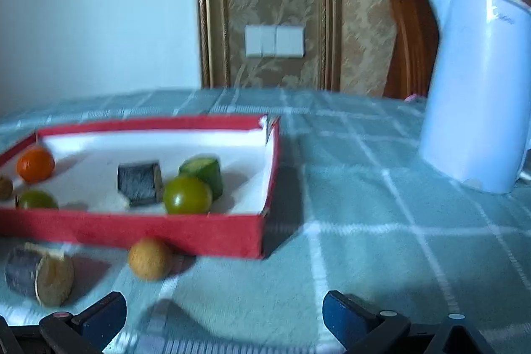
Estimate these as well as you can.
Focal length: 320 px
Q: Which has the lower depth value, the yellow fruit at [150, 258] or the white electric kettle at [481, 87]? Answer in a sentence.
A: Depth-wise, of the yellow fruit at [150, 258] and the white electric kettle at [481, 87], the nearer is the yellow fruit.
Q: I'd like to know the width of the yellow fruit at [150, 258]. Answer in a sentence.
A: For the yellow fruit at [150, 258], the width is 0.028m.
